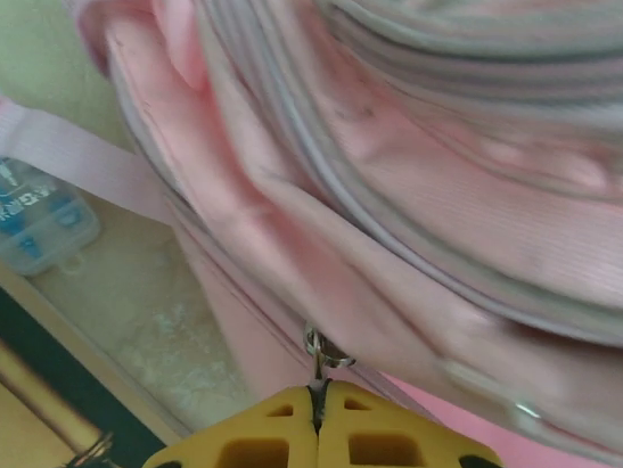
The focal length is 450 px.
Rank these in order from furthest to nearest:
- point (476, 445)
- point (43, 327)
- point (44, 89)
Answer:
point (44, 89) → point (43, 327) → point (476, 445)

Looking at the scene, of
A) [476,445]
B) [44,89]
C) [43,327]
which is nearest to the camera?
[476,445]

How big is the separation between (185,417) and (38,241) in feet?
0.34

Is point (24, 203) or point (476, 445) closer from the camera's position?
point (476, 445)

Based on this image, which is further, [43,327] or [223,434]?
[43,327]

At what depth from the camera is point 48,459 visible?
0.17 m

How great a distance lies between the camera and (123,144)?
0.23 meters

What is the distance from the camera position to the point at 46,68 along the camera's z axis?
22.8 centimetres

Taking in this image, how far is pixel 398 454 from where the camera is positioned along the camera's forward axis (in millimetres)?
71

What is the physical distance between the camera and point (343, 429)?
0.07 m

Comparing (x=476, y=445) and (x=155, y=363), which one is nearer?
(x=476, y=445)

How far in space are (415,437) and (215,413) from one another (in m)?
0.16

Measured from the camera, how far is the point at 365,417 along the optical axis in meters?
0.07

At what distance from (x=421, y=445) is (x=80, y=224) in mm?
192

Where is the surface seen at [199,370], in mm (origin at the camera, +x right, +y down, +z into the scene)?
(-53, 65, 210)

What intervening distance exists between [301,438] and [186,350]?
0.16 metres

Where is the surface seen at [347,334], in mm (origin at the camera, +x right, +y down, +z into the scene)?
(7, 20, 87)

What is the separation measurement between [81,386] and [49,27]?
7.22 inches

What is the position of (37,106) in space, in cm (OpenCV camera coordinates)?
(-13.7, -6.3, 22.2)

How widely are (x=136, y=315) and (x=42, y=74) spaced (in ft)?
0.43

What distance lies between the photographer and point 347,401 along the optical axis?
8.1cm

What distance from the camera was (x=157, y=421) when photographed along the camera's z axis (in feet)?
0.62

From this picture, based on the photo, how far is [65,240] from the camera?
20.5 centimetres
